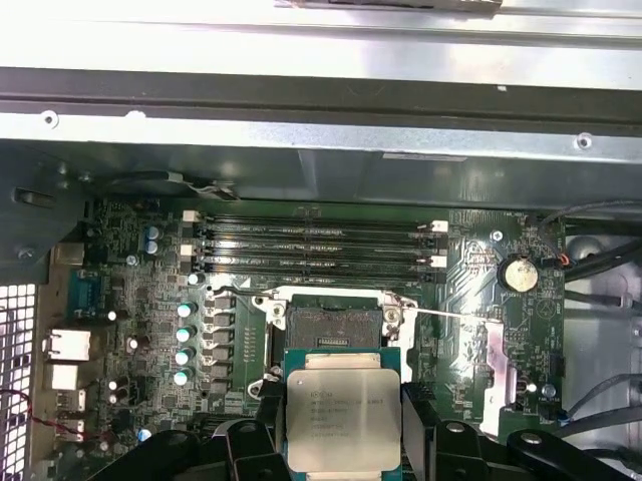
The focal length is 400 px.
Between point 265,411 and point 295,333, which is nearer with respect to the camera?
point 265,411

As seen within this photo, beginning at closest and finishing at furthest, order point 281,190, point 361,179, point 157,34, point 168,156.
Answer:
point 168,156 < point 361,179 < point 281,190 < point 157,34

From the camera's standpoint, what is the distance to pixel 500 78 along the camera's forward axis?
0.272 metres

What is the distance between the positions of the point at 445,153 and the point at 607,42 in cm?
26.1

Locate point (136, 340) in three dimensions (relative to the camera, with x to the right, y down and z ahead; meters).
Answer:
(-0.113, 0.058, 0.242)

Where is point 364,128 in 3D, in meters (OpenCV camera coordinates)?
(0.011, -0.030, 0.101)

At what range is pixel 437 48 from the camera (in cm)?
27.1

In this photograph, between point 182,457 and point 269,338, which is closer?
point 182,457

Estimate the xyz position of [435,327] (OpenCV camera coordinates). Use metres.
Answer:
(0.072, 0.051, 0.247)

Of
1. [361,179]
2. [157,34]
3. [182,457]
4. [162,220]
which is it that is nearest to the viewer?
[182,457]

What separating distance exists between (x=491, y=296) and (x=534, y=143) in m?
0.166

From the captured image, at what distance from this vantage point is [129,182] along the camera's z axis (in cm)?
20.7

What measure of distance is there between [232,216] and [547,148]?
188mm

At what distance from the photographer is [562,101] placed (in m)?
0.100

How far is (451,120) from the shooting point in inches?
3.98

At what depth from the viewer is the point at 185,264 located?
23.3 cm

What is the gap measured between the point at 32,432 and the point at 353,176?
221 millimetres

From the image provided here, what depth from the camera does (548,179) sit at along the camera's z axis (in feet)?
0.540

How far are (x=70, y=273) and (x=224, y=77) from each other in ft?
0.654

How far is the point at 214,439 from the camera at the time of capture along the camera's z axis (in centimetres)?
10.5

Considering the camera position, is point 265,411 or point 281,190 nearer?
point 265,411

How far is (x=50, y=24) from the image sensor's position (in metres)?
0.277

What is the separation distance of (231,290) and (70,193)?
102 millimetres
